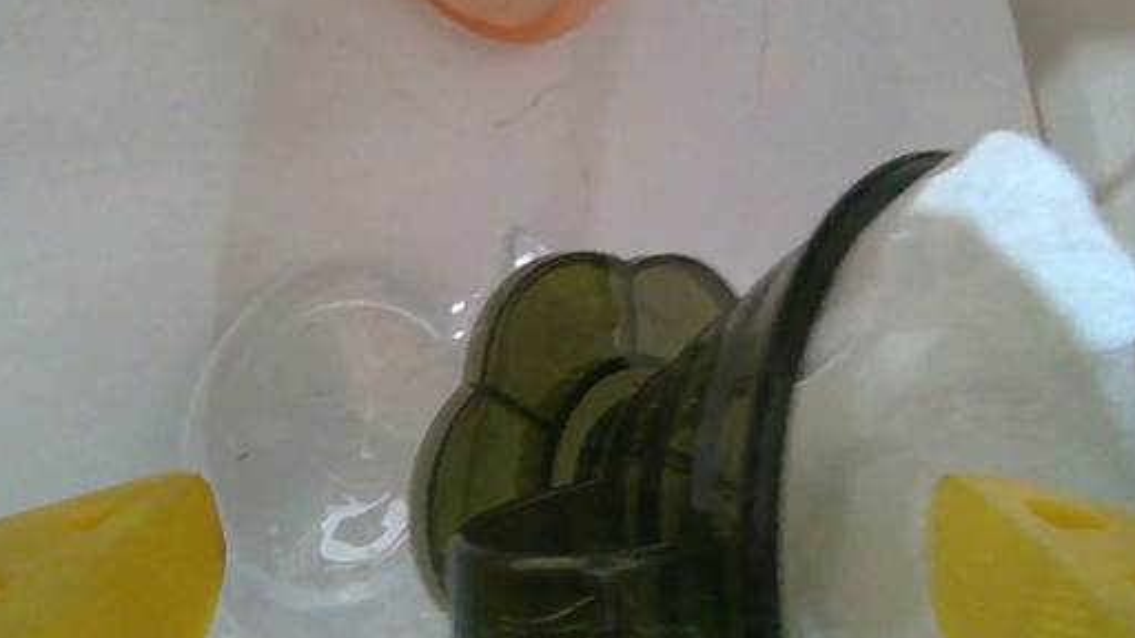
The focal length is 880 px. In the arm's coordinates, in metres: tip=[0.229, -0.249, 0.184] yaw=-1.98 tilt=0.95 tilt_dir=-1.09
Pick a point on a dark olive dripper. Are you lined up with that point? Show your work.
Dark olive dripper: pixel (606, 371)
Where the gripper would land, going straight down: (456, 502)
Offset right in the picture ≈ 0.056 m
Offset up in the picture ≈ 0.019 m
Picture right, in the arm's axes = (cos(yaw), sin(yaw)) = (cos(-1.98), sin(-1.98)) = (-0.398, -0.917)
Picture up, in the arm's axes = (-sin(yaw), cos(yaw)) = (0.917, -0.398)
Move = offset right · picture right + offset up · picture up = 0.056 · (-0.398, -0.917) + 0.019 · (0.917, -0.398) = (-0.005, -0.059) m
Goal = tip + move = (0.229, -0.249) + (-0.005, -0.059) = (0.224, -0.308) m
Length of the move = √((-0.005)² + (-0.059)²) = 0.059 m
Lined up (within 0.02 m)? 0.059 ≥ 0.02, so no
